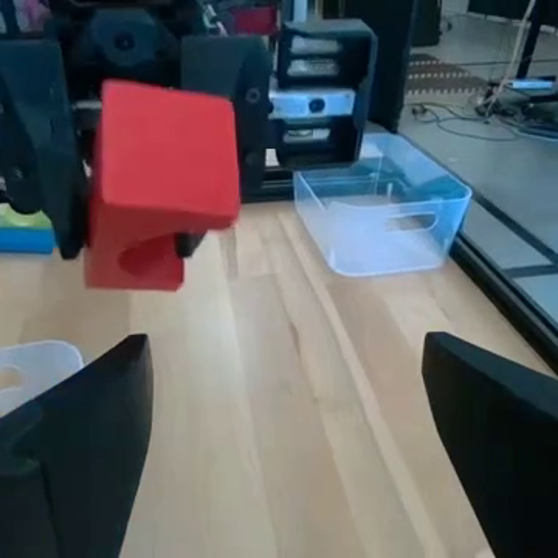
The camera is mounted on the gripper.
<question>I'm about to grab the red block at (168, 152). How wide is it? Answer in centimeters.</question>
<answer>3.0 cm</answer>
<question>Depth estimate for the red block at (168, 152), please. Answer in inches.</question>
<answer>4.2 in</answer>
